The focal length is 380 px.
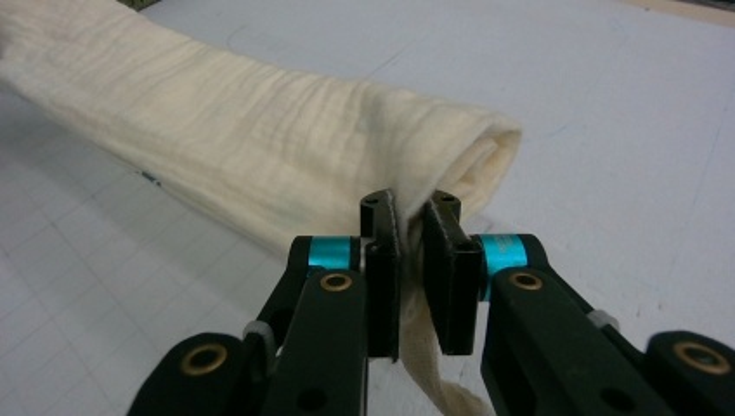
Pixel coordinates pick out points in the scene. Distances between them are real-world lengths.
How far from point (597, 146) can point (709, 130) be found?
67 mm

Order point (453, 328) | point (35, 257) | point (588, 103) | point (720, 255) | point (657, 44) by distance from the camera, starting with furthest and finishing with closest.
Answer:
1. point (657, 44)
2. point (588, 103)
3. point (35, 257)
4. point (720, 255)
5. point (453, 328)

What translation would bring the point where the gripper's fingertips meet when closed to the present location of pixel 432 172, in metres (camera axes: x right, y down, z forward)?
(0.012, -0.018, 0.007)

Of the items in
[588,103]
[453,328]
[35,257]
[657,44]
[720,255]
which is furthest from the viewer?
[657,44]

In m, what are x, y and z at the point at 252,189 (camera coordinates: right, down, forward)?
(-0.050, -0.008, 0.163)

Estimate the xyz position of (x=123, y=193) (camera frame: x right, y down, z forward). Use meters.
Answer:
(-0.143, -0.008, 0.221)

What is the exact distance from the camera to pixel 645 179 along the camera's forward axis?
0.199 metres

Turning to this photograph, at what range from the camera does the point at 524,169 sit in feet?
0.688

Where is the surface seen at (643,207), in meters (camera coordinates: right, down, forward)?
(0.140, 0.000, 0.189)

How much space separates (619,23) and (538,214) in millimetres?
211

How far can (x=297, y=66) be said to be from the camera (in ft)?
0.947

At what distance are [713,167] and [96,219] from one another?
0.339m

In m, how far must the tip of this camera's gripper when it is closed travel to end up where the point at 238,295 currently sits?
0.100

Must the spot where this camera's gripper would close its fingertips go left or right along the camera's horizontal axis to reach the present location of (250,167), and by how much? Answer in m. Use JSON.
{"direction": "left", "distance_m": 0.060}

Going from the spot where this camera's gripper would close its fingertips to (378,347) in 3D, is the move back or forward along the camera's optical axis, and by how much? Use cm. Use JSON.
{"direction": "back", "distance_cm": 3.5}

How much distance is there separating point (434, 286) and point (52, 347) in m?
0.180

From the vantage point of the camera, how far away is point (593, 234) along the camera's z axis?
18.1 centimetres

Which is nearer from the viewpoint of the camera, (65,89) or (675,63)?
(65,89)

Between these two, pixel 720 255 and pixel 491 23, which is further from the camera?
pixel 491 23

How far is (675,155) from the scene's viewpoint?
0.208 meters

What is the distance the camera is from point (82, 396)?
15.3 centimetres

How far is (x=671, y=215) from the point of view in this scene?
184mm

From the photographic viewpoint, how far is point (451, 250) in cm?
7.6

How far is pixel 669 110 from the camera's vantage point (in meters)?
0.230

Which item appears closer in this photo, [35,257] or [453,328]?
[453,328]

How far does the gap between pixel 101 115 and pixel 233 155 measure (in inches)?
2.70

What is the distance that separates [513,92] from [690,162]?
10.5cm
